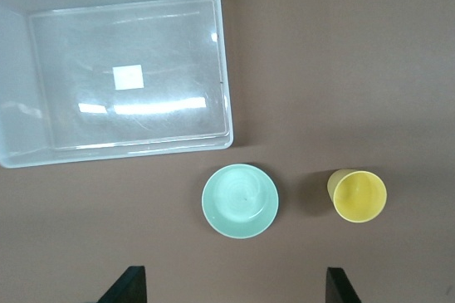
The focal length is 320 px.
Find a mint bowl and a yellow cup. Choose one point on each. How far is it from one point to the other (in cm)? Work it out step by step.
Mint bowl: pixel (239, 201), depth: about 54.2 cm
Yellow cup: pixel (358, 196), depth: about 52.9 cm
Gap in the image plane: about 19.6 cm
Depth gap = 54.2 - 52.9 = 1.3 cm
Straight-line distance = sqrt(gap in the image plane^2 + depth gap^2) = sqrt(19.6^2 + 1.3^2) = 19.6 cm
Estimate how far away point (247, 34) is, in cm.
50.2
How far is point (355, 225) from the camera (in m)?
0.555
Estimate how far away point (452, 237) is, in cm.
56.0
